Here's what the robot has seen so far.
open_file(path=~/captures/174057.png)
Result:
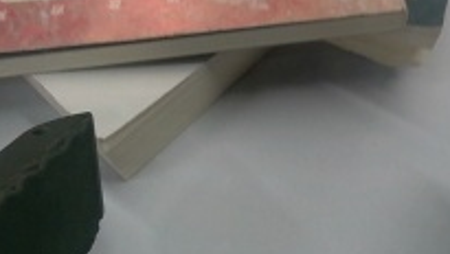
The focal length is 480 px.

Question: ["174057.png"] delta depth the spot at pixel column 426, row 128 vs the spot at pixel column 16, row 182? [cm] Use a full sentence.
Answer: The extra depth of the spot at pixel column 426, row 128 over the spot at pixel column 16, row 182 is 5.3 cm.

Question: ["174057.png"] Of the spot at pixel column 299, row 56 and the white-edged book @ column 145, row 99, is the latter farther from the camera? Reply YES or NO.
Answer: NO

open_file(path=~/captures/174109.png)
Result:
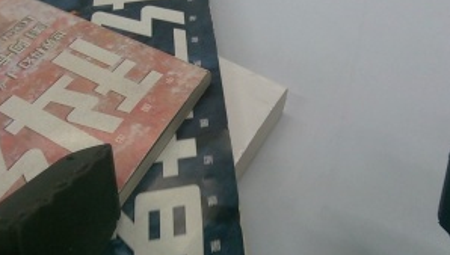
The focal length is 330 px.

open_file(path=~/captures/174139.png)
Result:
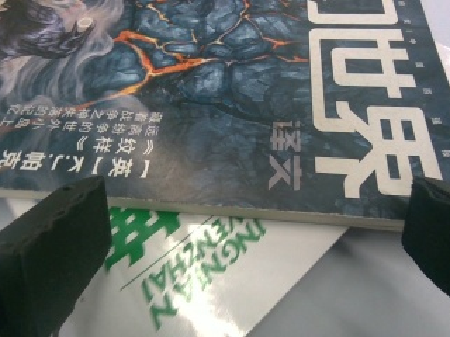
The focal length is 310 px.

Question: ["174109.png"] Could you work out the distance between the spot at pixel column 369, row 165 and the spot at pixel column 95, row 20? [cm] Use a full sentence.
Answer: In the real scene, the spot at pixel column 369, row 165 and the spot at pixel column 95, row 20 are separated by 13.0 cm, point to point.

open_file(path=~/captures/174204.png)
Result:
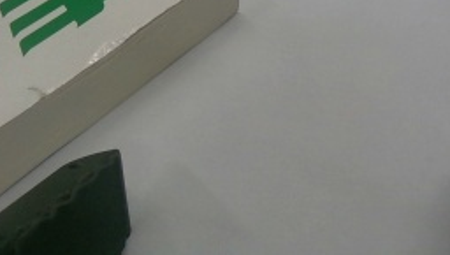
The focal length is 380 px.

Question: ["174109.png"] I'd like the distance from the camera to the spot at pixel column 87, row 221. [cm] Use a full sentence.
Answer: The range from the camera to the spot at pixel column 87, row 221 is 7.1 cm.

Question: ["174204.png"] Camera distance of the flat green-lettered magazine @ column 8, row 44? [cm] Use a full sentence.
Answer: The estimated depth of the flat green-lettered magazine @ column 8, row 44 from the camera is 10.9 cm.

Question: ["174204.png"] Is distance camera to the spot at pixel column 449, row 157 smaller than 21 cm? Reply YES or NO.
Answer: YES

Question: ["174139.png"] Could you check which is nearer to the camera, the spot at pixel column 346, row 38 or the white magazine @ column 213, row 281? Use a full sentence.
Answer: Of the spot at pixel column 346, row 38 and the white magazine @ column 213, row 281, the one in front from the camera's view is the white magazine @ column 213, row 281.

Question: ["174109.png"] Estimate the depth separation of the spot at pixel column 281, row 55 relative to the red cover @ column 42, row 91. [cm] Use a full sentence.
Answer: The depth of the spot at pixel column 281, row 55 exceeds that of the red cover @ column 42, row 91 by 4.7 cm.

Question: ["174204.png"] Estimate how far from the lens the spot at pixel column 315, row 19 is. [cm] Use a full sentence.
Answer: The spot at pixel column 315, row 19 is at a depth of 12.7 cm.

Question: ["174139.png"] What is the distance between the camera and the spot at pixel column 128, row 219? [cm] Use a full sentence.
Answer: From the lens, the spot at pixel column 128, row 219 is about 9.5 cm away.

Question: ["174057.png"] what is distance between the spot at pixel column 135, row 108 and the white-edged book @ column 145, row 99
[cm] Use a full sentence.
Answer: A string stretched from the spot at pixel column 135, row 108 to the white-edged book @ column 145, row 99 would measure 0.3 cm.

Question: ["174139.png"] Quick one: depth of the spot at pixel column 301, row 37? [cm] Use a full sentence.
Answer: The distance from the camera to the spot at pixel column 301, row 37 is 13.7 cm.

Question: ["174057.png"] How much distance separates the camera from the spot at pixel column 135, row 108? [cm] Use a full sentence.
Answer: Relative to the camera, the spot at pixel column 135, row 108 sits at a depth of 10.7 cm.

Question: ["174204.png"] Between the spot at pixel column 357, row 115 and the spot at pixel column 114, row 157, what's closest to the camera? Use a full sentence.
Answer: Of the spot at pixel column 357, row 115 and the spot at pixel column 114, row 157, the one in front from the camera's view is the spot at pixel column 114, row 157.

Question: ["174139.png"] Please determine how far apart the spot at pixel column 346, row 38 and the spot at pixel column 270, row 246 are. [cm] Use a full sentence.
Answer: Measured in 3D, the distance from the spot at pixel column 346, row 38 to the spot at pixel column 270, row 246 is 9.9 cm.

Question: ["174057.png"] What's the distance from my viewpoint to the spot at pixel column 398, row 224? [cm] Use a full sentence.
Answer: Looking through the camera, the spot at pixel column 398, row 224 is about 11.0 cm away.

